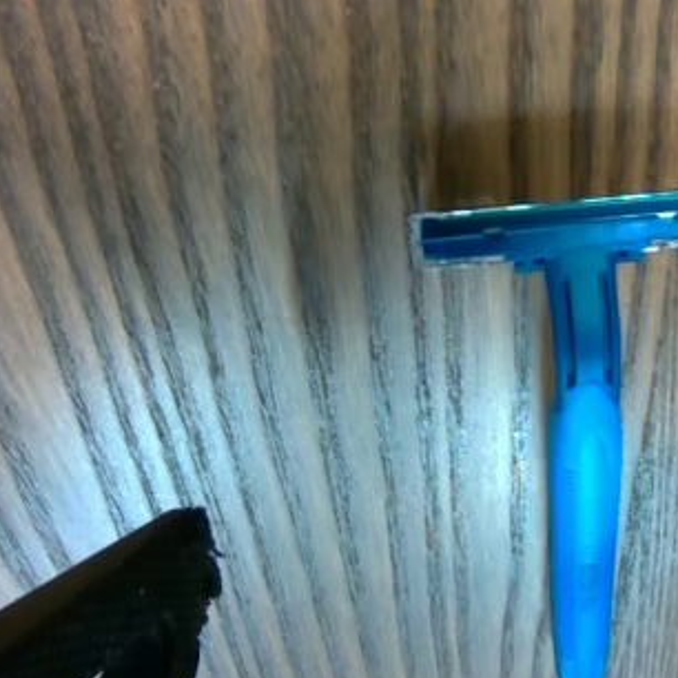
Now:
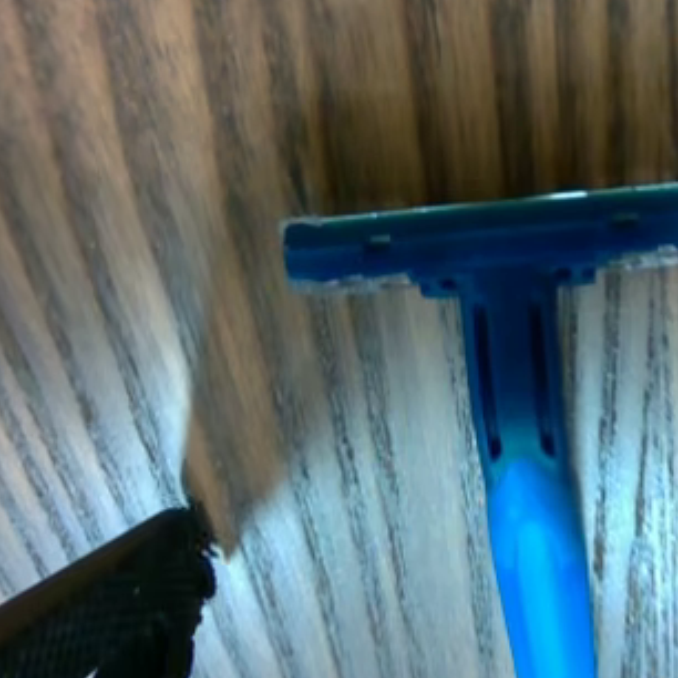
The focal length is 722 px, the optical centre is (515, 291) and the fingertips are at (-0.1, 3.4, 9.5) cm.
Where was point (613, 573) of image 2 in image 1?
[622, 482]
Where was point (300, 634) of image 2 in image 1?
[366, 543]
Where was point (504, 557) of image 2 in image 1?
[566, 458]
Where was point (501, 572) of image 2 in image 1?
[558, 474]
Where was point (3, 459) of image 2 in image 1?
[134, 405]
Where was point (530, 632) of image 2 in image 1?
[577, 520]
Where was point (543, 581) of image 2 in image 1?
[593, 476]
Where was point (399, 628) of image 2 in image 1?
[450, 534]
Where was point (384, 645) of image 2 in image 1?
[435, 550]
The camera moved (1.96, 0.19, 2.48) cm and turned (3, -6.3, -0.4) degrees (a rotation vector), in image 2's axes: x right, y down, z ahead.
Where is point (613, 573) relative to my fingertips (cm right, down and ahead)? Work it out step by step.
Same point in image 1: (622, 482)
Lens distortion: small
Corrected for the turn = (622, 482) rotated by (-3, 6.3, 0.4) degrees = (706, 529)
Shift in x = 706 - 613 = 93 px
Pixels from centre = 706 - 515 = 191 px
Depth = (focal length * move right - pixels from centre * move ahead) / shift = (722 * 1.96 - 191 * 2.48) / 93 = (1415.12 - 473.68) / 93 = 941.44 / 93 = 10.1 cm
Right of the camera = (x - centre x) * depth / focal length = (613 - 515) * 10.1 / 722 = 1.4 cm
Down from the camera = (y - centre y) * depth / focal length = (573 - 291) * 10.1 / 722 = 3.9 cm
From the fingertips = (right, down, depth) - fingertips = (1.4, 3.9, 10.1) - (-0.1, 3.4, 9.5) = (1.5, 0.5, 0.6) cm
Would closing now pinch that exact spot? yes
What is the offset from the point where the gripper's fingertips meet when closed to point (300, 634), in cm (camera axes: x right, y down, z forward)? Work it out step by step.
Same point in image 1: (366, 543)
Lens distortion: small
Corrected for the turn = (366, 543) rotated by (-3, 6.3, 0.4) degrees = (443, 581)
Shift in x = 443 - 300 = 143 px
Pixels from centre = 443 - 515 = -72 px
Depth = (focal length * move right - pixels from centre * move ahead) / shift = (722 * 1.96 - (-72) * 2.48) / 143 = (1415.12 - (-178.56)) / 143 = 1593.68 / 143 = 11.1 cm
Right of the camera = (x - centre x) * depth / focal length = (300 - 515) * 11.1 / 722 = -3.3 cm
Down from the camera = (y - centre y) * depth / focal length = (634 - 291) * 11.1 / 722 = 5.3 cm
From the fingertips = (right, down, depth) - fingertips = (-3.3, 5.3, 11.1) - (-0.1, 3.4, 9.5) = (-3.2, 1.9, 1.6) cm
Would closing now pinch that exact spot? no
